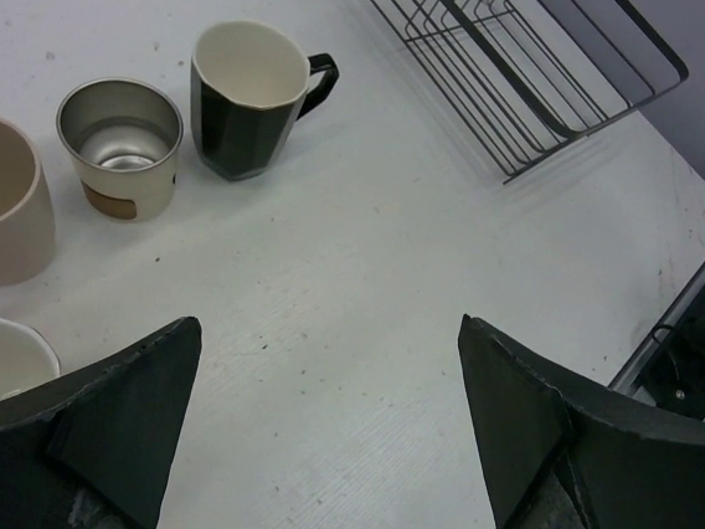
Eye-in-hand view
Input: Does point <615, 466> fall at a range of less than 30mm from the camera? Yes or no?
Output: No
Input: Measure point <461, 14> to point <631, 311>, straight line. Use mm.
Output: 353mm
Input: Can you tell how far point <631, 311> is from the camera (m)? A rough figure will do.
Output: 0.52m
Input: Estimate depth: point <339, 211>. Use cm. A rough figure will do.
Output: 45cm
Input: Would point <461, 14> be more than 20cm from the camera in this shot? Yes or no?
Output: Yes
